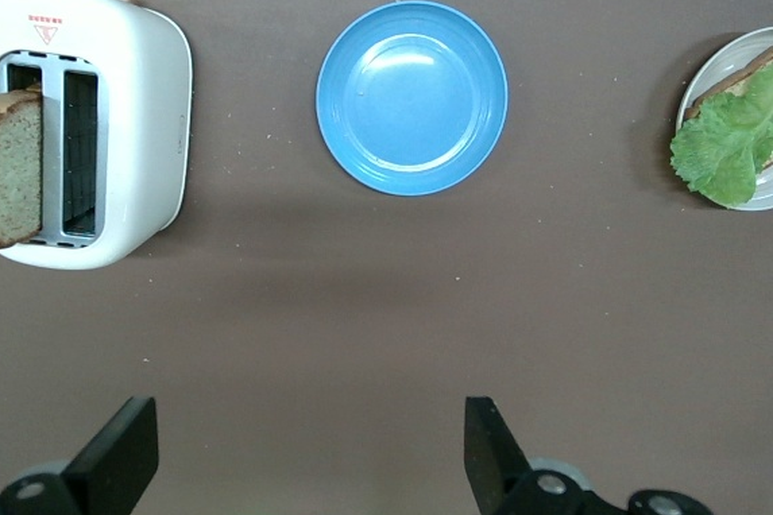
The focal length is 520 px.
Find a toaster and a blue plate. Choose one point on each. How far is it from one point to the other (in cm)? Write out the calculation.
Toaster: pixel (108, 59), depth ≈ 38.8 cm
Blue plate: pixel (412, 84), depth ≈ 55.2 cm
Gap in the image plane ≈ 24.8 cm
Depth gap = 55.2 - 38.8 = 16.4 cm
Total distance = √(gap in the image plane² + depth gap²) = √(24.8² + 16.4²) = 29.7 cm
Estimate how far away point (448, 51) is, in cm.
54.3
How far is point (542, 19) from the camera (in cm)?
54.9
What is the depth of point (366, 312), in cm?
61.6
